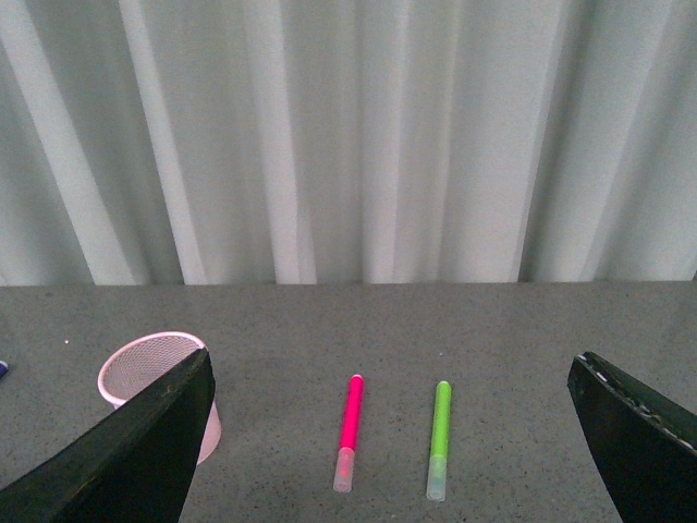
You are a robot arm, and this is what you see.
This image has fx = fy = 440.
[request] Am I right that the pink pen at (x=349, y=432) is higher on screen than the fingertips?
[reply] no
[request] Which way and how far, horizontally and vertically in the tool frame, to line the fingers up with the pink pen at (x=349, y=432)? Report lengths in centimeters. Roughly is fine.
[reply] left by 1 centimeter and down by 28 centimeters
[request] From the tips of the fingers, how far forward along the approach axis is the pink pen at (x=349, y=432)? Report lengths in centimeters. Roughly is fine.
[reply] 21 centimeters
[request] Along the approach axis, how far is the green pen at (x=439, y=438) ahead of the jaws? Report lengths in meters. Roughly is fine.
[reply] 0.20 meters
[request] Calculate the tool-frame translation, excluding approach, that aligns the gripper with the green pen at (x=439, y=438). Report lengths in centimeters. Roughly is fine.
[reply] right by 8 centimeters and down by 28 centimeters
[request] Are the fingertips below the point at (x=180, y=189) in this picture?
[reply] yes
